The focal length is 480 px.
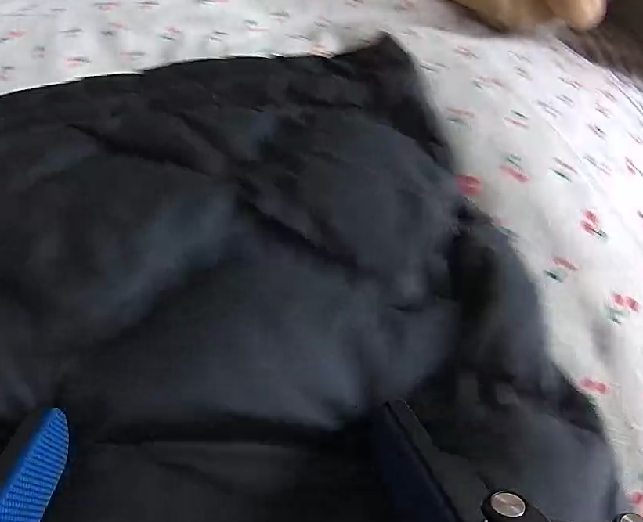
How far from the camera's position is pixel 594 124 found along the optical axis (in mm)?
251

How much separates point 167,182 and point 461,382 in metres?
0.114

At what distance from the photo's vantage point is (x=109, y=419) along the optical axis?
11.4cm

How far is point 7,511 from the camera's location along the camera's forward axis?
0.219 feet

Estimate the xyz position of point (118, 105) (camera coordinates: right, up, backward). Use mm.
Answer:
(-85, 69, -188)

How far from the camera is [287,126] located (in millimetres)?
177

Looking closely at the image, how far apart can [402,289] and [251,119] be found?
85 millimetres

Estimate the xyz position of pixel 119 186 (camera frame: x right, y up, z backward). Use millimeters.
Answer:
(-70, 27, -157)

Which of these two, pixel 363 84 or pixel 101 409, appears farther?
pixel 363 84

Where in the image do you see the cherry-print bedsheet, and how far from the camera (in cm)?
(612, 233), 19.5 cm

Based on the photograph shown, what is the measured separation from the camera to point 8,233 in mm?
143

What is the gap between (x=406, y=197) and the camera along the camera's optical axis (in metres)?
0.159

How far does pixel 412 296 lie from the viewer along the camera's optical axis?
0.484ft

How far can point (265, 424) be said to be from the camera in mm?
119

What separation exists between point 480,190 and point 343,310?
0.350 feet

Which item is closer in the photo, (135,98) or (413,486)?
(413,486)

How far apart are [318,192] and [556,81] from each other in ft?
0.727
